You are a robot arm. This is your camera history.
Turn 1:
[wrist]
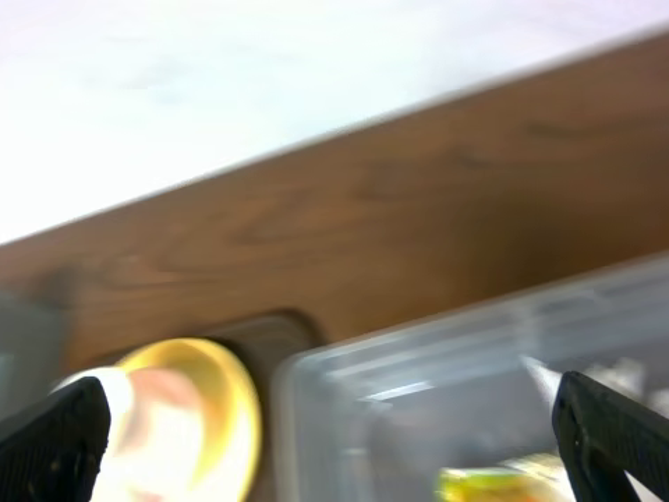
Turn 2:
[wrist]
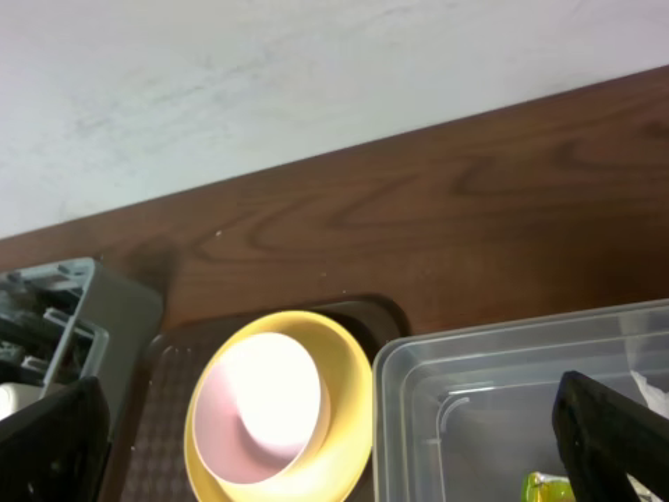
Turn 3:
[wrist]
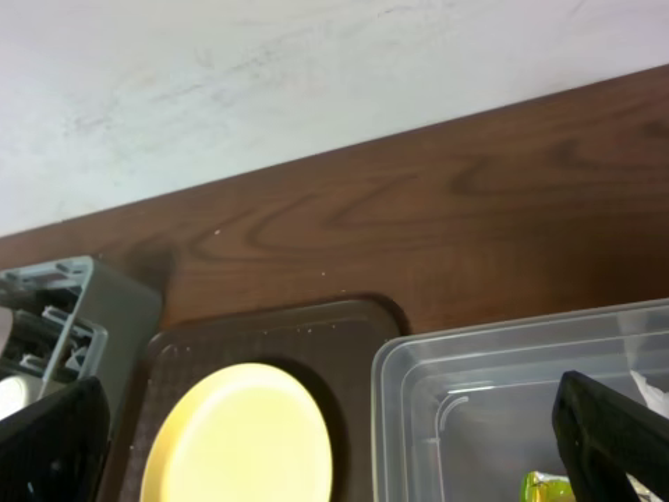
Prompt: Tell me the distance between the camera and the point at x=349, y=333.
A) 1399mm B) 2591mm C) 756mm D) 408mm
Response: D

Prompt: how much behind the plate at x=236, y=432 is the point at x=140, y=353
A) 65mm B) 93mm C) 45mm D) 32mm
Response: B

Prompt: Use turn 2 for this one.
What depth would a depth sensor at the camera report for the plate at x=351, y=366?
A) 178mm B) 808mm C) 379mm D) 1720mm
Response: C

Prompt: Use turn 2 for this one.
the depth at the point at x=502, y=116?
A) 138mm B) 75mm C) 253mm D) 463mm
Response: D

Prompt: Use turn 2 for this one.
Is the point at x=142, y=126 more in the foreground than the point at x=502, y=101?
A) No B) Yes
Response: A

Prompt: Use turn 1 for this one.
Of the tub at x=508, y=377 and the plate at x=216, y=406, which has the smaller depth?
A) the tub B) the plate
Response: A

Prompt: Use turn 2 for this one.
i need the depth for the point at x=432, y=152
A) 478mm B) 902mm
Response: A

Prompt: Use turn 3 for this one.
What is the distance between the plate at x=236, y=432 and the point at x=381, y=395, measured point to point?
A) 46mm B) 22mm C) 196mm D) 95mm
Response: C

